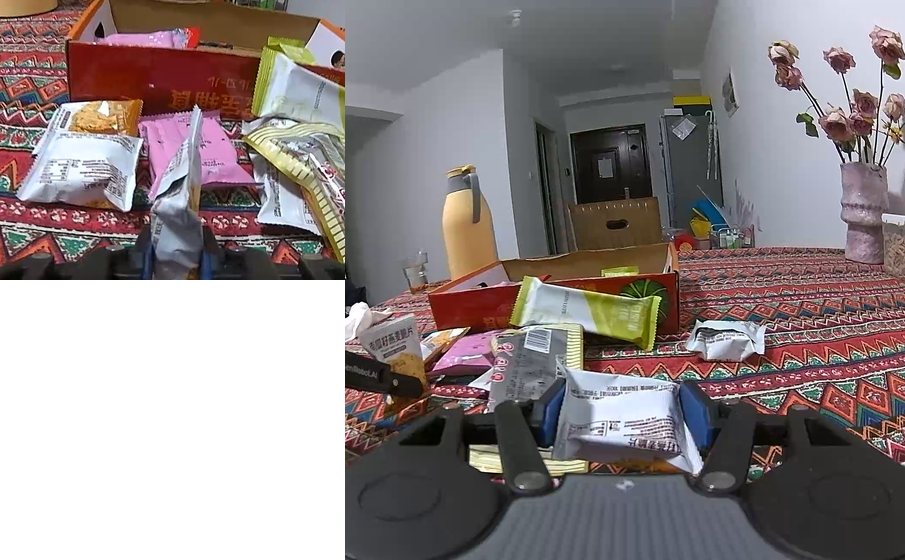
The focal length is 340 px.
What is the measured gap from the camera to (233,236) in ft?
0.659

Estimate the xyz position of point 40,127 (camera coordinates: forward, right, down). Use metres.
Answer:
(0.275, -0.111, -0.011)

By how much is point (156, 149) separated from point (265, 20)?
0.327 m

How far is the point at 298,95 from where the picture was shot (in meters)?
0.260

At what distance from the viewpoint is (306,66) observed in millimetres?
270

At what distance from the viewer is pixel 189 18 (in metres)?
0.463

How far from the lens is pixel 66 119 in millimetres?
259

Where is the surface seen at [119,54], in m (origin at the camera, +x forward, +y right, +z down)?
(0.261, -0.041, -0.067)

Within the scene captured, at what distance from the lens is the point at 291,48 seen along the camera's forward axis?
0.393m

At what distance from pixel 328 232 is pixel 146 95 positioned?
0.580 ft

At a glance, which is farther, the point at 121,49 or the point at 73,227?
the point at 121,49

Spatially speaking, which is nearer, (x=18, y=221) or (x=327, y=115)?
(x=18, y=221)

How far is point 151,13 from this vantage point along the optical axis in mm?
456

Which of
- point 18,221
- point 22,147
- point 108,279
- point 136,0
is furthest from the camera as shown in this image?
point 136,0

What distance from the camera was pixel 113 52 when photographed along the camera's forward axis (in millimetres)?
260

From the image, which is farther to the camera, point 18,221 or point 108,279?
point 18,221

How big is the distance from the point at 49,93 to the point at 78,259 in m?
0.198

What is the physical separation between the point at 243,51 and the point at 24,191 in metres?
0.384

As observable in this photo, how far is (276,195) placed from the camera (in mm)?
215

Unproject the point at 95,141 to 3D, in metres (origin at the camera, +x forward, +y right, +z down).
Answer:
(0.214, -0.049, 0.001)

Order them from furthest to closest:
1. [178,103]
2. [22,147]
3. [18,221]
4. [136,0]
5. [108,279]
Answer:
[136,0] → [178,103] → [22,147] → [18,221] → [108,279]

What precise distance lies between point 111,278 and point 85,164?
12.1 centimetres

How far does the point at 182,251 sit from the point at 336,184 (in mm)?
109
